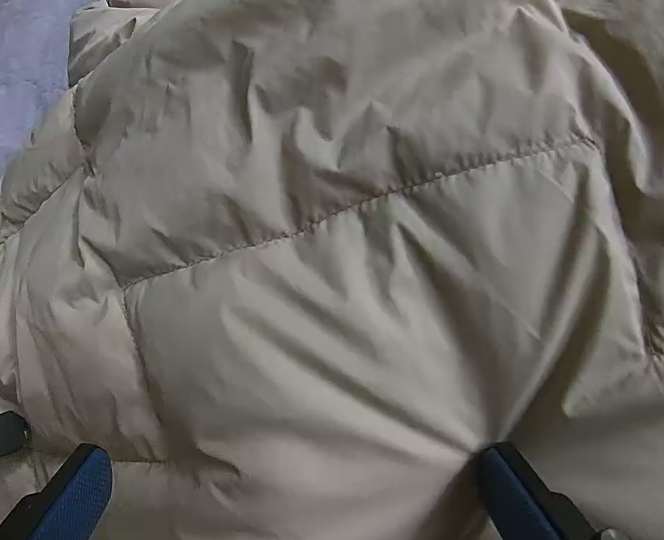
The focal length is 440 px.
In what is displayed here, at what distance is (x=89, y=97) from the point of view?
5.83 inches

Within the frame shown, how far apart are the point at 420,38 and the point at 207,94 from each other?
0.064m

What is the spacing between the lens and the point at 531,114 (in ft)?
0.289

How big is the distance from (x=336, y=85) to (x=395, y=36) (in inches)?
0.82

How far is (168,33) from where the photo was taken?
131mm

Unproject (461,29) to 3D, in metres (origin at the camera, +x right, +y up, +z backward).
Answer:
(0.034, 0.061, -0.095)

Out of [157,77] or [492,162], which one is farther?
[157,77]

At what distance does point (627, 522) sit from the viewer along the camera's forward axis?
0.253 ft

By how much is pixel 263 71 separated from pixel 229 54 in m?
0.019

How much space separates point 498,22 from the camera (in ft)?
0.306

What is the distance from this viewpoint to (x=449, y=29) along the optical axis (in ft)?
0.315

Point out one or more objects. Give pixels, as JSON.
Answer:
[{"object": "lavender bedspread", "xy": [7, 74]}, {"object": "puffy beige jacket", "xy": [376, 236]}]

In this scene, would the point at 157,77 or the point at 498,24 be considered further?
the point at 157,77

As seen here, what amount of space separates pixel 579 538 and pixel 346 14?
13.3 centimetres

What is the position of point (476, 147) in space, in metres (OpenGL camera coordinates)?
(0.032, 0.028, -0.092)

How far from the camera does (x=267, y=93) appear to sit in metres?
0.112

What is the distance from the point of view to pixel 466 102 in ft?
0.300
